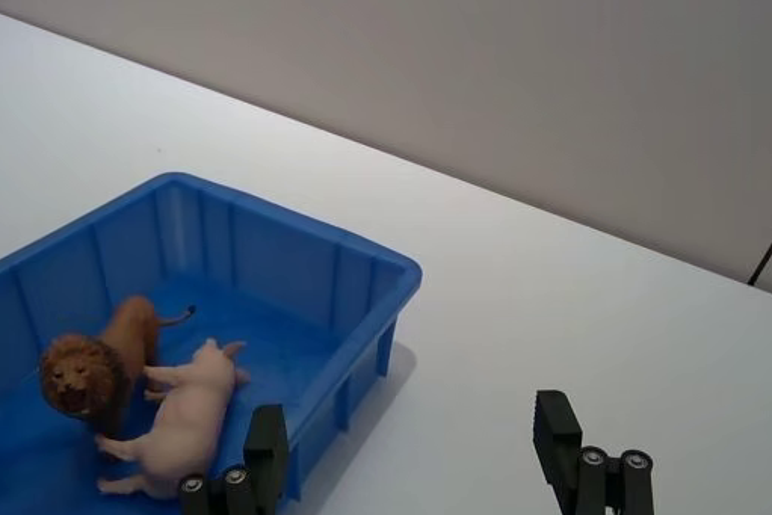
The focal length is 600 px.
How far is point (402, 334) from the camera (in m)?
0.388
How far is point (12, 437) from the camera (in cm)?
28.9
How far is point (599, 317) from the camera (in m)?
0.427
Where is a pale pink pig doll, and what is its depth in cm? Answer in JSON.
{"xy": [179, 447], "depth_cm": 26.8}
